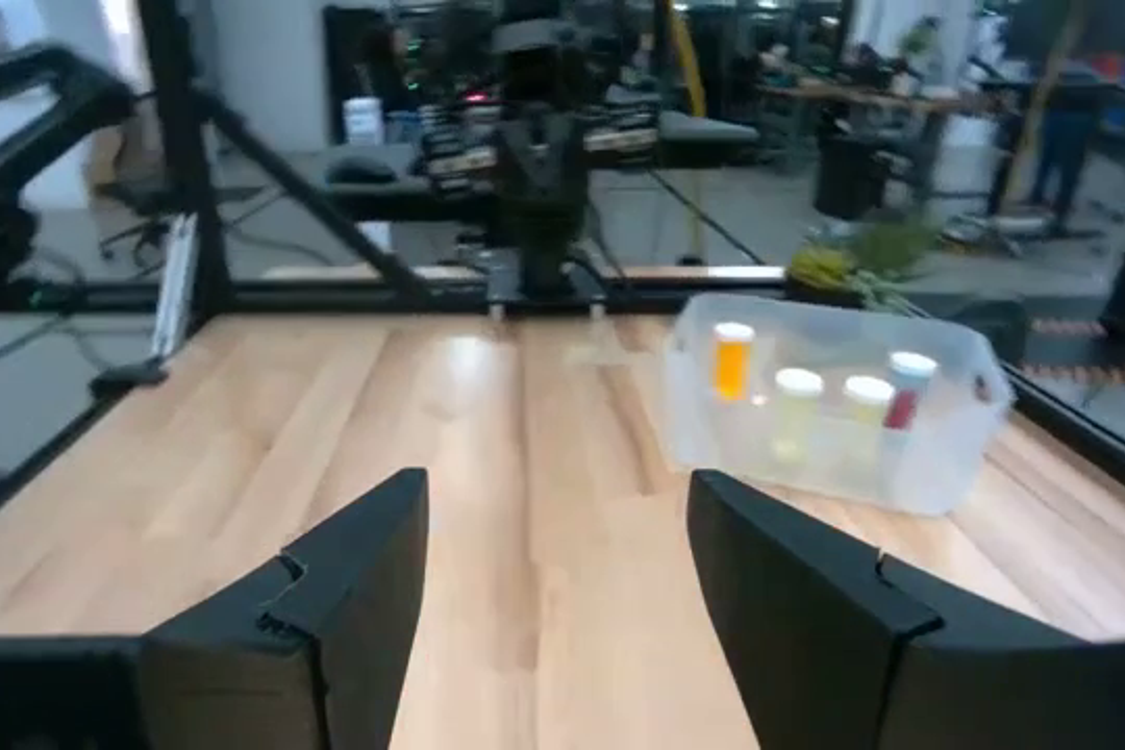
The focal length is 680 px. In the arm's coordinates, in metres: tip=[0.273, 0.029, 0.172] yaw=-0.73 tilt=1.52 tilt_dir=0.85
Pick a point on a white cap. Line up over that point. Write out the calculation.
White cap: at (871, 392)
Where the gripper would land: below the image
Error right in the image ≈ 0.215 m
Error up in the image ≈ 0.290 m
Image right, in the arm's axes = (cos(yaw), sin(yaw)) = (cos(-0.73), sin(-0.73)) = (0.745, -0.667)
Image up, in the arm's axes = (-sin(yaw), cos(yaw)) = (0.667, 0.745)
Move = error right * image right + error up * image up = 0.215 * (0.745, -0.667) + 0.290 * (0.667, 0.745) = (0.354, 0.073) m
Goal = tip + move = (0.273, 0.029) + (0.354, 0.073) = (0.627, 0.102) m
Distance to move = sqrt(0.354^2 + 0.073^2) = 0.361 m
Lined up to begin with (within 0.02 m)? 0.361 >= 0.02, so no
